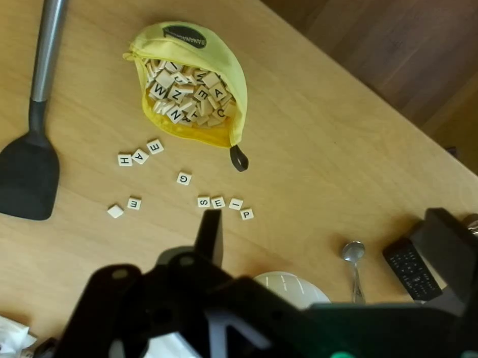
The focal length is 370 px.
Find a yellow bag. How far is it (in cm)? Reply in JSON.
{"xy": [226, 60], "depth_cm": 45.4}
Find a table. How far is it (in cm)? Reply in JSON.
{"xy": [334, 160], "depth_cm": 57.8}
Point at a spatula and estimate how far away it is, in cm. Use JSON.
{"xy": [21, 177], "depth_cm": 53.1}
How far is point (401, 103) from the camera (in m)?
1.420
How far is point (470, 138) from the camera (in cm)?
150.7
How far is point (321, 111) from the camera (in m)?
0.536
